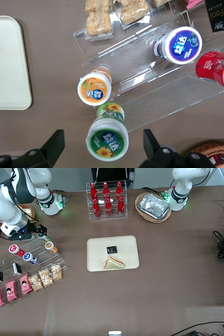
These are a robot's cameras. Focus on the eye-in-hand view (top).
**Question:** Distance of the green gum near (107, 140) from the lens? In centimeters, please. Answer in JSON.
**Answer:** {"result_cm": 17.0}

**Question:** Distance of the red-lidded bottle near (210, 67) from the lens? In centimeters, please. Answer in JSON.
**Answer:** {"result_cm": 19.3}

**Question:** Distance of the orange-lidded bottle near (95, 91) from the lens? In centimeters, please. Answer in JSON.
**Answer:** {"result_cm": 22.0}

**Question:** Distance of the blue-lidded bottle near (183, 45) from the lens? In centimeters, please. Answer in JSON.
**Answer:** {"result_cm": 19.9}

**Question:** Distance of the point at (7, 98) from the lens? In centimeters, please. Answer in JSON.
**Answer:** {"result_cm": 41.5}

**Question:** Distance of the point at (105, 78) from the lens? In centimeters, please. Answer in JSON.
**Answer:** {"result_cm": 22.0}

